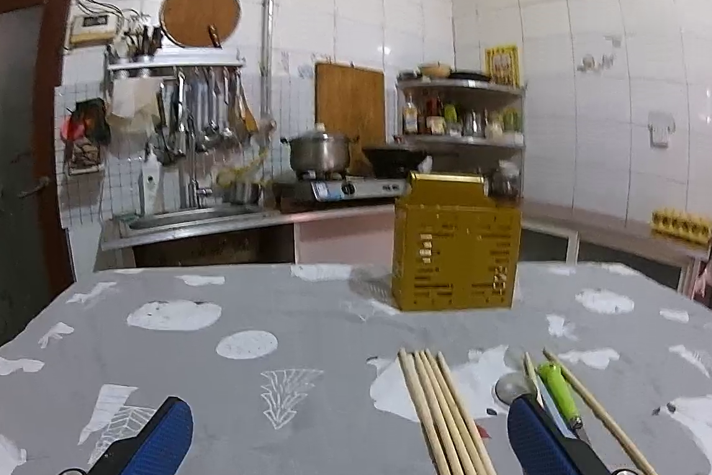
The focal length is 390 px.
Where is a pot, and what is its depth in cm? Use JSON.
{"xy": [318, 151], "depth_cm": 142.5}
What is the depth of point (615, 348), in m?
0.36
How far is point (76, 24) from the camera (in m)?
0.96
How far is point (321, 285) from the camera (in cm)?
53.9
